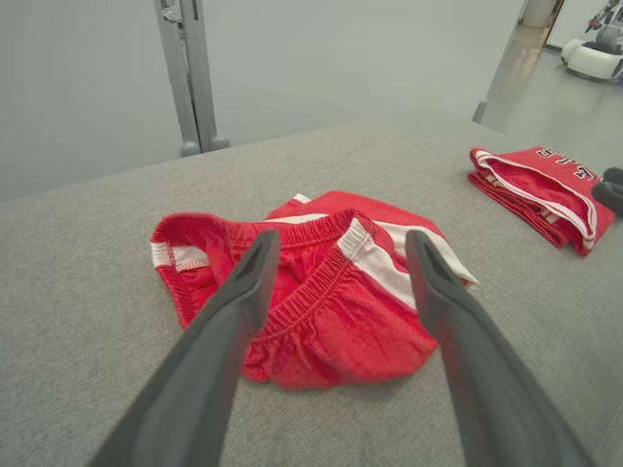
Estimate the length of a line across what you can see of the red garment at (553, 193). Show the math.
Physical span ≈ 14.7 cm
Edge pixels: (501, 154), (604, 232)
Span in pixels = √((604 − 501)² + (232 − 154)²) = 129 px
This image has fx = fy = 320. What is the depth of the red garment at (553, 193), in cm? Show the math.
Distance from the camera = focal length × physical span / span in pixels = 320 × 14.7 / 129 = 36.5 cm
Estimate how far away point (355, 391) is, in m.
0.20
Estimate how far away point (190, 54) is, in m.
0.58
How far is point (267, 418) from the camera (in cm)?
18.6
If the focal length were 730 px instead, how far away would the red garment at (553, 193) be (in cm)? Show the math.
Distance from the camera = focal length × physical span / span in pixels = 730 × 14.7 / 129 = 83.2 cm
